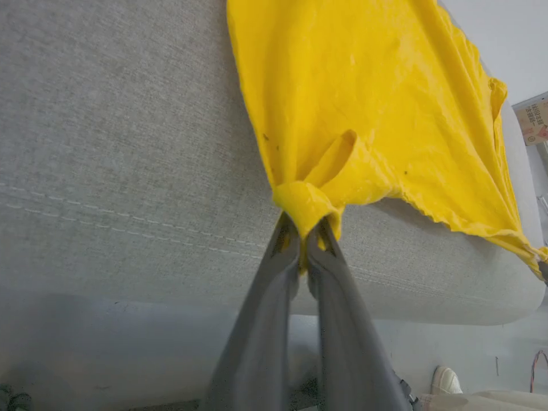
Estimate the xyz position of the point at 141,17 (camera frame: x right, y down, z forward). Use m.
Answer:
(-0.064, -0.091, 0.133)

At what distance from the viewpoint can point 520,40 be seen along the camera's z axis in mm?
1075

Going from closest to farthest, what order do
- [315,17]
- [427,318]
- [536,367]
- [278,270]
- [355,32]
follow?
[278,270], [315,17], [355,32], [427,318], [536,367]

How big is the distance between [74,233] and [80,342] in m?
0.34

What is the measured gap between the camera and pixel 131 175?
0.13 meters

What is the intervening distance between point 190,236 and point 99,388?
1.225ft

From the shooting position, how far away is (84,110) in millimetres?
121

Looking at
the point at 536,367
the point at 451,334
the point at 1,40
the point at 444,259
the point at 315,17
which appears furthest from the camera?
the point at 536,367

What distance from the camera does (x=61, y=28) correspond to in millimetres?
117

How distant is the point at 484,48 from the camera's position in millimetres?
1141

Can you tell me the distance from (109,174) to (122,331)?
363mm

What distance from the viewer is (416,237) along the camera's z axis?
0.25 meters

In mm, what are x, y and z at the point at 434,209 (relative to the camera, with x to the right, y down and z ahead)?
(147, 3, 246)

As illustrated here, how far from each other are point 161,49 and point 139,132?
0.143 feet

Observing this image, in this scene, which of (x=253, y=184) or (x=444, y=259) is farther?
(x=444, y=259)

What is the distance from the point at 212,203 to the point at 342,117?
0.343 ft

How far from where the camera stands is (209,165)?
0.490 feet

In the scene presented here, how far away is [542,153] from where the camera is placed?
2546 millimetres

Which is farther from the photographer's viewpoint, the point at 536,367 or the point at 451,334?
the point at 536,367

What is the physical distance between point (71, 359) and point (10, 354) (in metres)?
0.07

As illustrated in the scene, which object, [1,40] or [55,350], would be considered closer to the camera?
[1,40]

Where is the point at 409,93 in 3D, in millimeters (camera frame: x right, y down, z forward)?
(123, -102, 242)

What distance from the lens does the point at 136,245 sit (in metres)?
0.14
